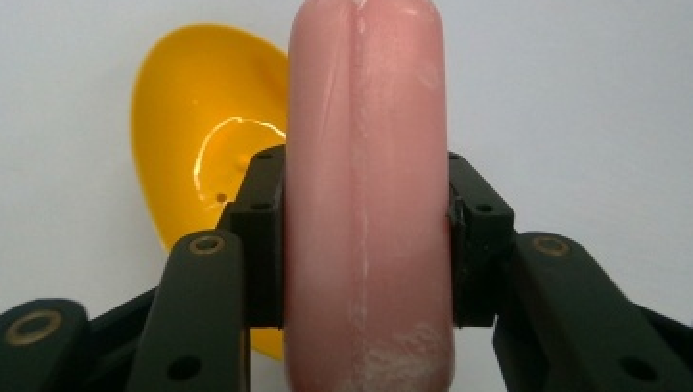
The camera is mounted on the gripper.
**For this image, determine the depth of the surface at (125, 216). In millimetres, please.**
178

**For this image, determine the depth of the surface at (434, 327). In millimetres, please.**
75

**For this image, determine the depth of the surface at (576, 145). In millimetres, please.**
214

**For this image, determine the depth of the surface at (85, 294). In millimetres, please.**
169

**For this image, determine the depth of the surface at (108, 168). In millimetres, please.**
182

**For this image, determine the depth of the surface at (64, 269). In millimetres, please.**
170

